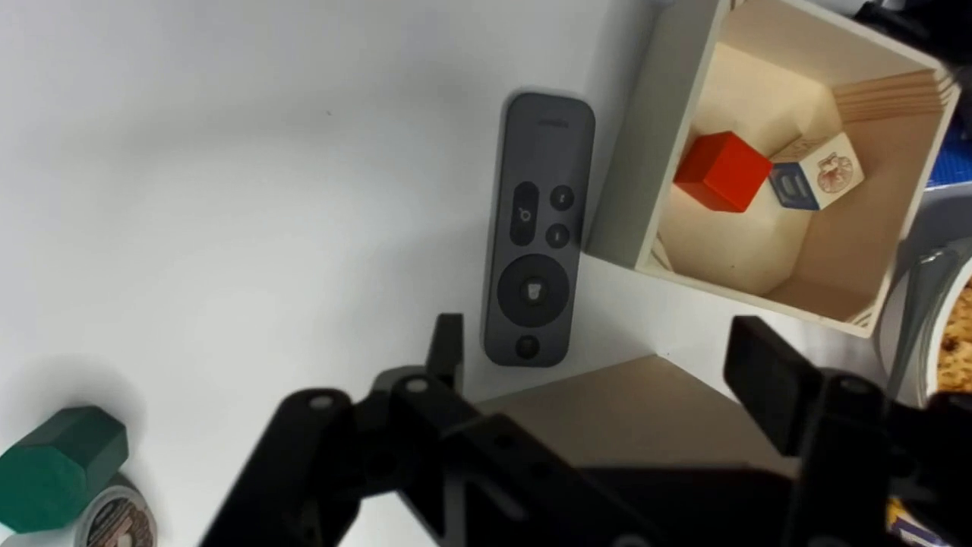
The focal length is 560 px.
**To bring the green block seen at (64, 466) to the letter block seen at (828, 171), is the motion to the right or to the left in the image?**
right

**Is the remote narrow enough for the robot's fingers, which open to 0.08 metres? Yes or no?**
Yes.

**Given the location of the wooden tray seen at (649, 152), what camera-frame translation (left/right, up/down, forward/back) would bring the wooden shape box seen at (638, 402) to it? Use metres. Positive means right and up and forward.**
(0.003, 0.116, -0.006)

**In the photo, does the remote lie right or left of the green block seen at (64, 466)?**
right

